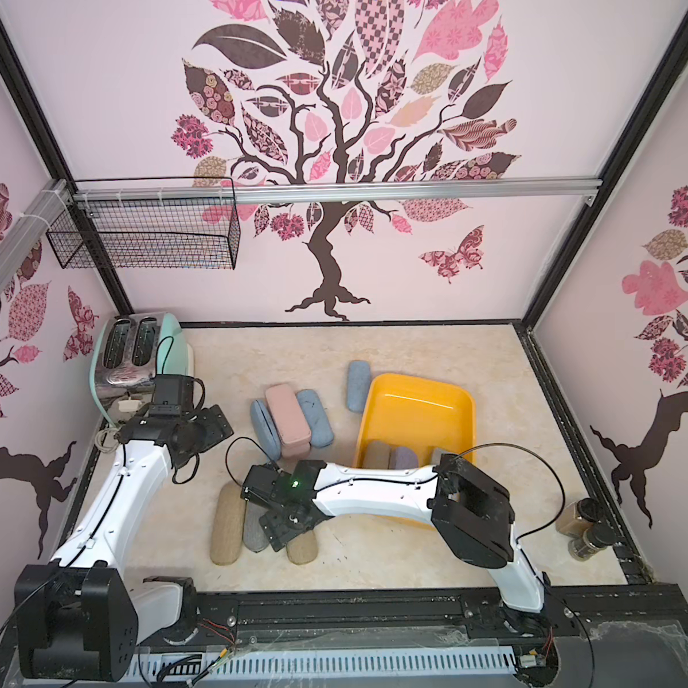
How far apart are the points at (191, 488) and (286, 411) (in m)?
0.268
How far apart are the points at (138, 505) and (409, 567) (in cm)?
56.2
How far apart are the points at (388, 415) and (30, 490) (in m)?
0.796
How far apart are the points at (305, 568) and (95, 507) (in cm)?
47.7
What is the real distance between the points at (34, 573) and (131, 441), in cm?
18.5
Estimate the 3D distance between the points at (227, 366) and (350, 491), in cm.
66.2
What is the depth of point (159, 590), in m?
0.605
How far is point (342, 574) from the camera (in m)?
0.811
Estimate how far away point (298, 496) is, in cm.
60.2
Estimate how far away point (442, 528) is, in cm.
47.7
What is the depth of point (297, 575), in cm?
80.6
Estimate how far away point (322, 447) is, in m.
0.971
